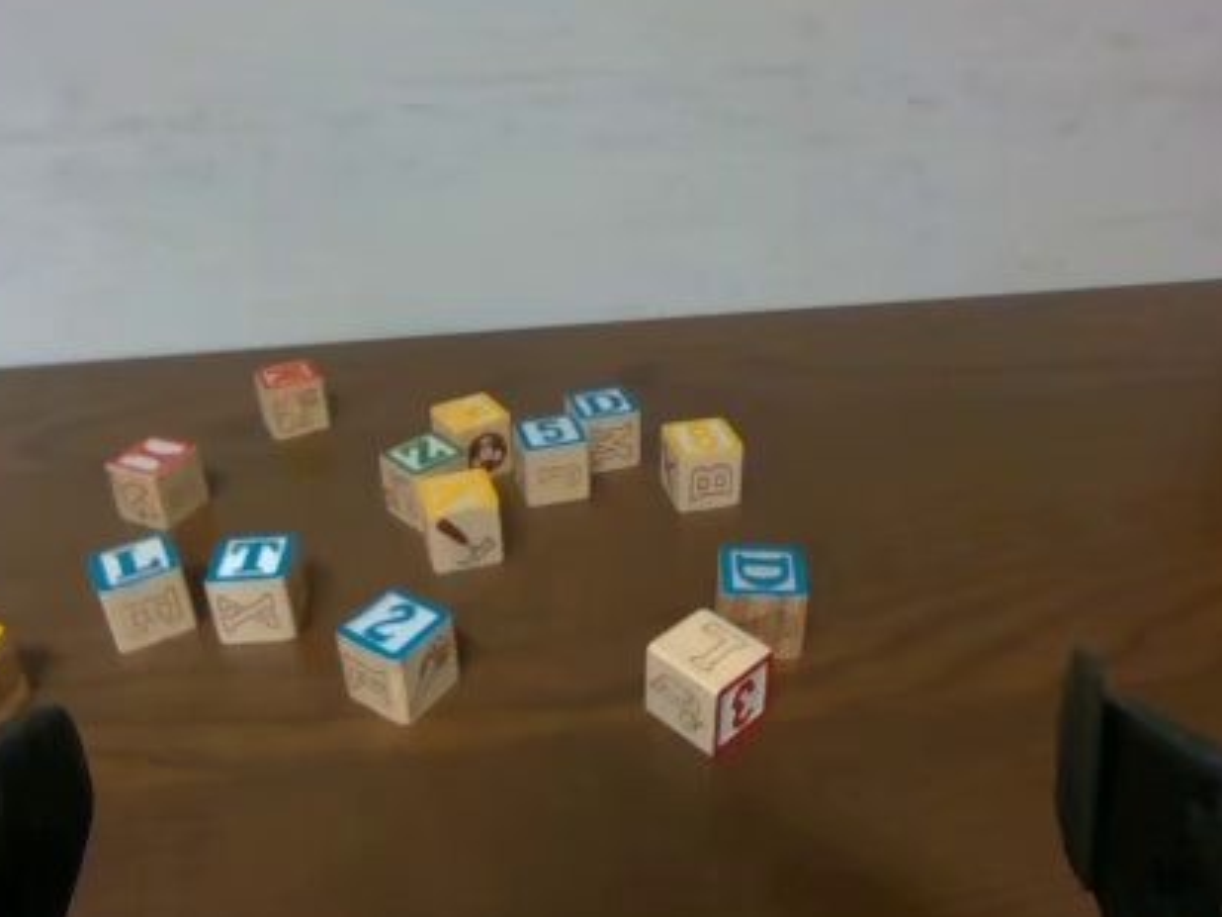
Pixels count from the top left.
Determine the physical width of the yellow-faced cube @ (x=704, y=452). Reply in plain English.
=> Edge to edge, the yellow-faced cube @ (x=704, y=452) spans 3.4 centimeters.
When you look at this picture and think about how far things are from the camera, which would you say is nearer, the yellow-faced cube @ (x=704, y=452) or the blue-faced cube @ (x=137, y=571)? Reply in plain English.
=> Looking at the yellow-faced cube @ (x=704, y=452) and the blue-faced cube @ (x=137, y=571), what sits nearer the lens is the blue-faced cube.
